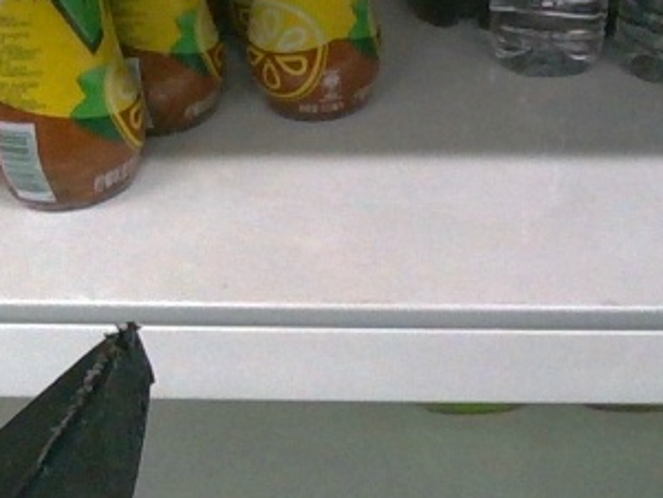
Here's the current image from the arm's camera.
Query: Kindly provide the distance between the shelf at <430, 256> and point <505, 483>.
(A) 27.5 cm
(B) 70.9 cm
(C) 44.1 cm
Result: A
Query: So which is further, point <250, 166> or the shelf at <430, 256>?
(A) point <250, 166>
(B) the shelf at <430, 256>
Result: A
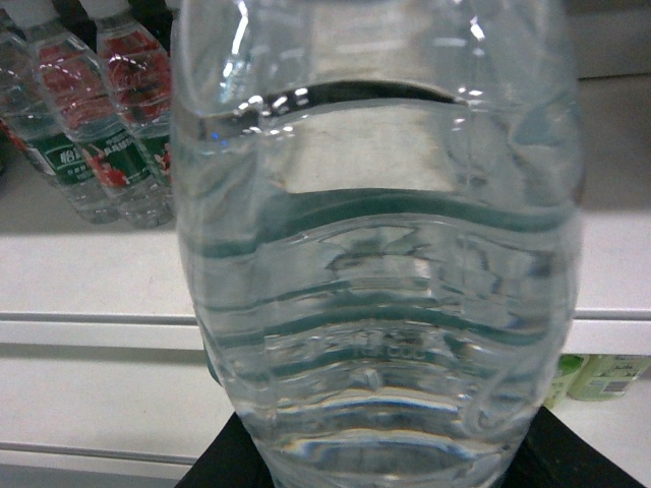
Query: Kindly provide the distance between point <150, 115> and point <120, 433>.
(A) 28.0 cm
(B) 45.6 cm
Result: B
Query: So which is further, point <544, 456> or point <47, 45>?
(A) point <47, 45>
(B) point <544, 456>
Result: A
